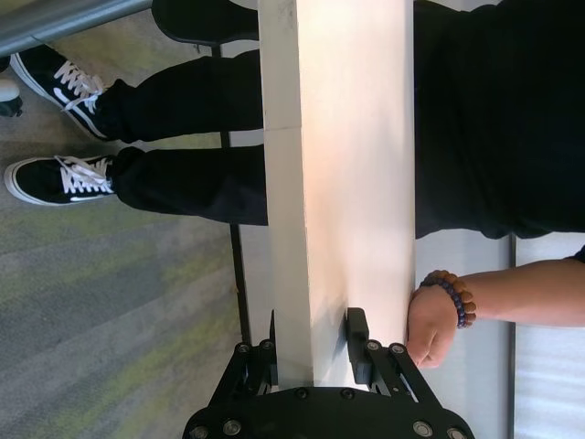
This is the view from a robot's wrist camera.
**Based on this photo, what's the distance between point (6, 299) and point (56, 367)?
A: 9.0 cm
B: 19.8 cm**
B

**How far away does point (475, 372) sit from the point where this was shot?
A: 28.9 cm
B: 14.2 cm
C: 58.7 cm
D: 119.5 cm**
D

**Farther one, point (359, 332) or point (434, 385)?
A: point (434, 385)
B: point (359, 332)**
A

